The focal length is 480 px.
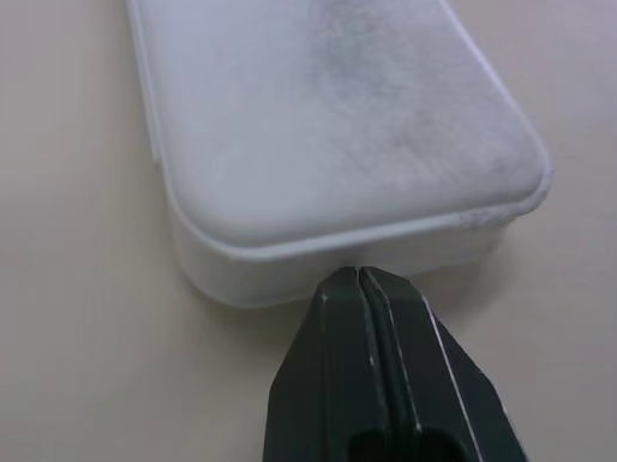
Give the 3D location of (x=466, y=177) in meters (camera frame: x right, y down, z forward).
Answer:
(0.032, -0.011, 0.096)

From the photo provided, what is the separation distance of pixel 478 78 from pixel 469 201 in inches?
1.41

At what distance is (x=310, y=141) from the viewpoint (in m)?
0.098

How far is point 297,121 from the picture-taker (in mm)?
100

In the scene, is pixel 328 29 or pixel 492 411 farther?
pixel 328 29

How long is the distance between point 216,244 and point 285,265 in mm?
13

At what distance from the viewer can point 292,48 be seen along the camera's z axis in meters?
0.113

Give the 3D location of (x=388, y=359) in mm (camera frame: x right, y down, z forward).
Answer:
(11, 17, 63)

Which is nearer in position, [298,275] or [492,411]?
[492,411]

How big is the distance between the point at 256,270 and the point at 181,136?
3.2cm

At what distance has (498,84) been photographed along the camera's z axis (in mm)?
113

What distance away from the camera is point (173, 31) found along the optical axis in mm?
114

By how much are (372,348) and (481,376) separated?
0.61 inches

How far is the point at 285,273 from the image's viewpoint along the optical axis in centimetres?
9.3

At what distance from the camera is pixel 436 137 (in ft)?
0.333

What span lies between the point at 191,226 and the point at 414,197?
0.142 ft

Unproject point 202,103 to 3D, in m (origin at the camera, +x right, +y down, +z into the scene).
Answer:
(-0.023, -0.027, 0.102)

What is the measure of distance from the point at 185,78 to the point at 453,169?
0.202 ft

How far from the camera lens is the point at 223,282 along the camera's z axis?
0.096 meters

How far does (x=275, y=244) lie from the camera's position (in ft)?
0.288
